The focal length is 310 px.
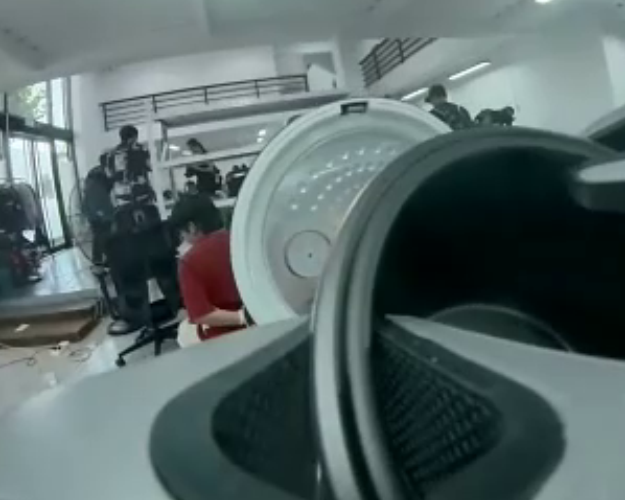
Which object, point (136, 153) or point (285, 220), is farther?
point (136, 153)

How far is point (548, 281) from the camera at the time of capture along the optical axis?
159 millimetres

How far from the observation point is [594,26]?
8.764ft

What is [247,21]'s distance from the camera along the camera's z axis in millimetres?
2756

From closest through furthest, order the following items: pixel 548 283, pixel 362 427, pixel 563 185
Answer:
pixel 362 427 < pixel 563 185 < pixel 548 283

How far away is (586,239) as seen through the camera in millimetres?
145

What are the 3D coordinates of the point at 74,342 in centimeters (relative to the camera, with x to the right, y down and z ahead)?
(-217.7, 94.8, 265.5)

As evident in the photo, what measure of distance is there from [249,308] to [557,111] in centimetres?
524.2

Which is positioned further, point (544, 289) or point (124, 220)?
point (124, 220)

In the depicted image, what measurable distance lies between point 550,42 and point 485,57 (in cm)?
104.7

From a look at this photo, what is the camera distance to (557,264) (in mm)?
155

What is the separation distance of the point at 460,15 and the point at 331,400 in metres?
4.667

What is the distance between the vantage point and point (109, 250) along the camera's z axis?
1.929 metres

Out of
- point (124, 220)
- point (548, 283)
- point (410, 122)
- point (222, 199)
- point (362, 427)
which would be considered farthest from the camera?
point (222, 199)

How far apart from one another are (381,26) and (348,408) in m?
4.068

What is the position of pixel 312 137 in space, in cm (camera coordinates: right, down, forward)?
(-0.1, -10.0, 26.9)

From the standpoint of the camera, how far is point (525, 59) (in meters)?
3.499

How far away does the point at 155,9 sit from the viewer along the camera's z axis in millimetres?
2094

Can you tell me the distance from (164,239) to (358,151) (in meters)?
2.148

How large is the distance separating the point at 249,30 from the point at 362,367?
3.635 meters

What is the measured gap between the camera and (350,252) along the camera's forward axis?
10.9 cm

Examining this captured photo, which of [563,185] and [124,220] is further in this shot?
[124,220]

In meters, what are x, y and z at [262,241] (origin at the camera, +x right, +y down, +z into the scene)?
(-0.045, -0.007, 0.283)
